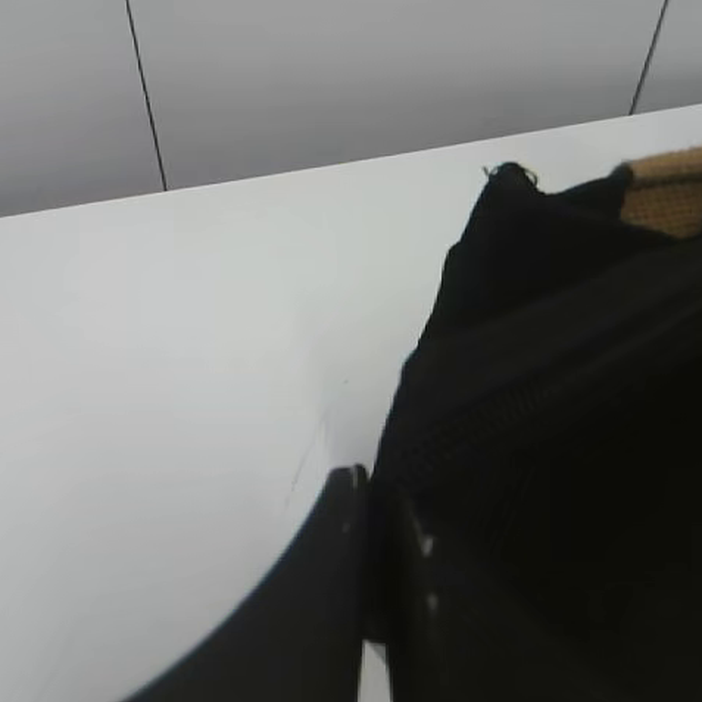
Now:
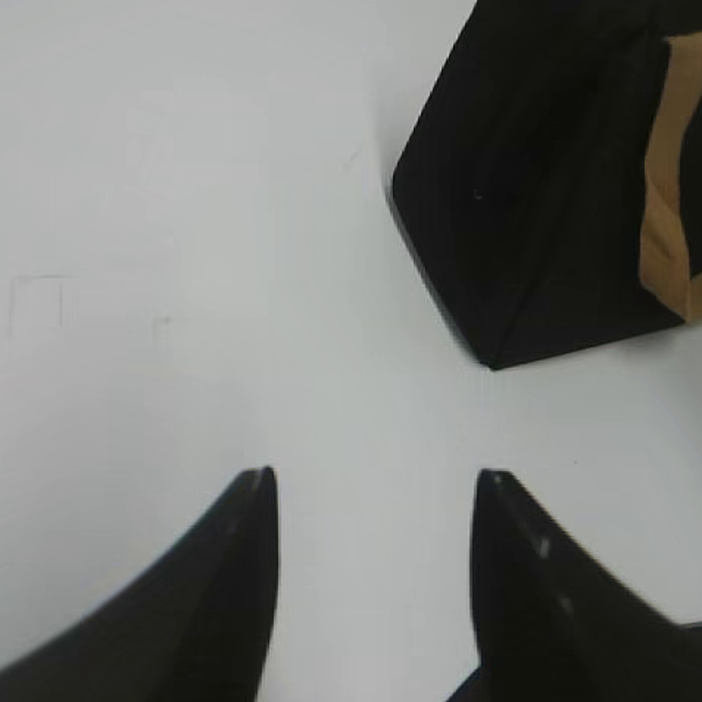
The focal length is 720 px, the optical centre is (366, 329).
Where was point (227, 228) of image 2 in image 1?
out of view
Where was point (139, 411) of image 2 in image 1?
out of view
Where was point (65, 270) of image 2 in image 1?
out of view
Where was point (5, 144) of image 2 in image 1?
out of view
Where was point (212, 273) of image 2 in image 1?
out of view
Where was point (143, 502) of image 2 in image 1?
out of view
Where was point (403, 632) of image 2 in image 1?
out of view
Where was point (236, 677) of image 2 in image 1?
on the gripper
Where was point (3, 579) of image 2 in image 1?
out of view
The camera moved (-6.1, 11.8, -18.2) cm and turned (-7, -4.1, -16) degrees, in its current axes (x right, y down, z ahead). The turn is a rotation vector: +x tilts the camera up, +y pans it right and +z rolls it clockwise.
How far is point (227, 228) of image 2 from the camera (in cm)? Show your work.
In image 1: out of view, so can't triangulate
Estimated depth ~ 48.1 cm
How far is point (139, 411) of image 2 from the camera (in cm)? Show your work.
In image 1: out of view, so can't triangulate
Estimated depth ~ 39.3 cm
